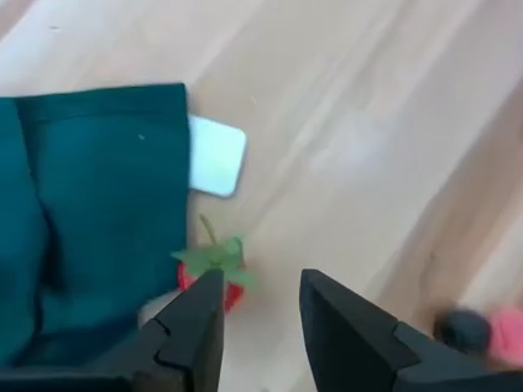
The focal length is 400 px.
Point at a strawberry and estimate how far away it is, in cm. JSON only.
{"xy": [220, 255], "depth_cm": 19.0}
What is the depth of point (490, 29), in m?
0.217
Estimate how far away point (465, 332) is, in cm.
19.9
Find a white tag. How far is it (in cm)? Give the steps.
Location: (218, 137)
Edges: (205, 192), (218, 124)
Apparent size = √((218 − 205)² + (192 − 124)²) = 69 px
Physical size ≈ 3.6 cm
Distance = focal length × physical size / apparent size = 400 × 3.6 / 69 = 20.9 cm
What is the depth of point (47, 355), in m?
0.191
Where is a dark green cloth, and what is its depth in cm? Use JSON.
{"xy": [11, 199], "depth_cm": 18.6}
